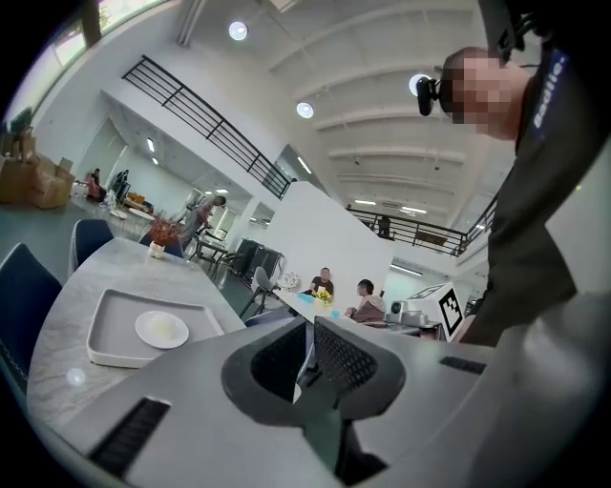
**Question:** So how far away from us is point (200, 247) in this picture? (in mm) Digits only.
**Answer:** 2277

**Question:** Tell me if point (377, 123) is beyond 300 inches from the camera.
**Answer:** no

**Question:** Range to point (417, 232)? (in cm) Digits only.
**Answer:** 383.8

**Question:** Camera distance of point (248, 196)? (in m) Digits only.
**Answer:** 4.332

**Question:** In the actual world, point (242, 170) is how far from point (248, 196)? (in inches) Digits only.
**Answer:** 35.5

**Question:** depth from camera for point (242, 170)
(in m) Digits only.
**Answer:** 3.647

